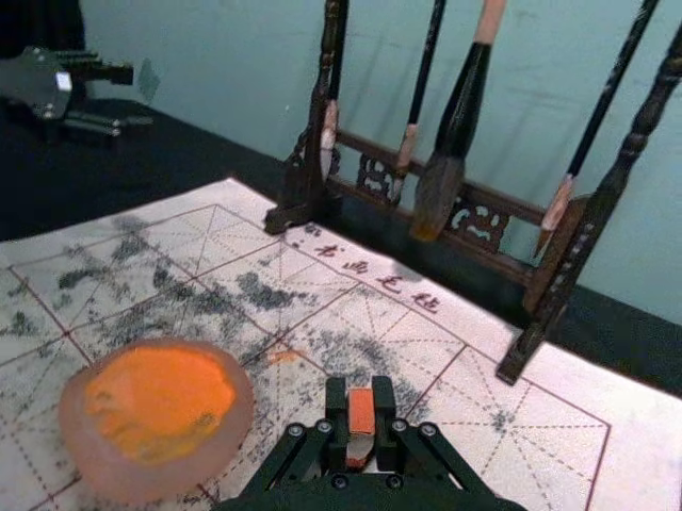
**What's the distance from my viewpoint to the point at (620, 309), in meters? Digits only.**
0.38

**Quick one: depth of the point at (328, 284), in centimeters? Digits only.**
36

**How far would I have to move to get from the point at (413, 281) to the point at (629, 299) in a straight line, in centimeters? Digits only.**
20

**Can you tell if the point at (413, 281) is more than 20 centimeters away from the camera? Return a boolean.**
True

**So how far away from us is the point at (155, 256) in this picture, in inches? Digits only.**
14

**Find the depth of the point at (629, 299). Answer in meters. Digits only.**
0.39

